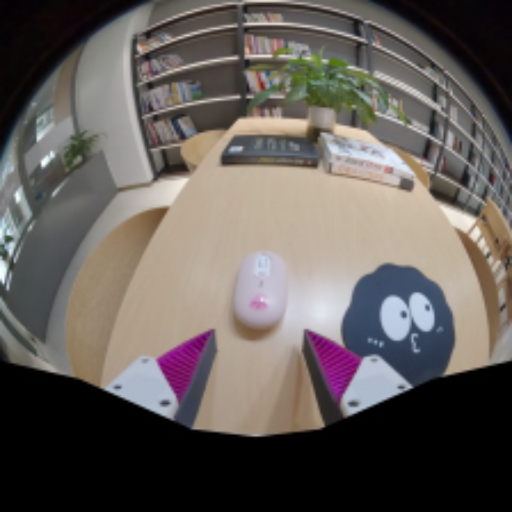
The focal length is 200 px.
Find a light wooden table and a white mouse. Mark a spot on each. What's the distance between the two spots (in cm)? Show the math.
Light wooden table: at (206, 241), depth ~ 30.7 cm
White mouse: at (259, 289), depth ~ 21.1 cm
Offset across the image ~ 10.0 cm
Depth offset = 30.7 - 21.1 = 9.6 cm
Distance = sqrt(offset across the image**2 + depth offset**2) = sqrt(10.0**2 + 9.6**2) = 13.9 cm
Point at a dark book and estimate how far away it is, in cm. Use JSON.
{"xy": [270, 152], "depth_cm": 45.7}
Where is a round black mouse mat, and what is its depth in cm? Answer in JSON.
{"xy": [412, 318], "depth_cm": 20.0}
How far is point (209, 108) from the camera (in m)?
1.656
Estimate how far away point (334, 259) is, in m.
0.275
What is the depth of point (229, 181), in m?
0.421
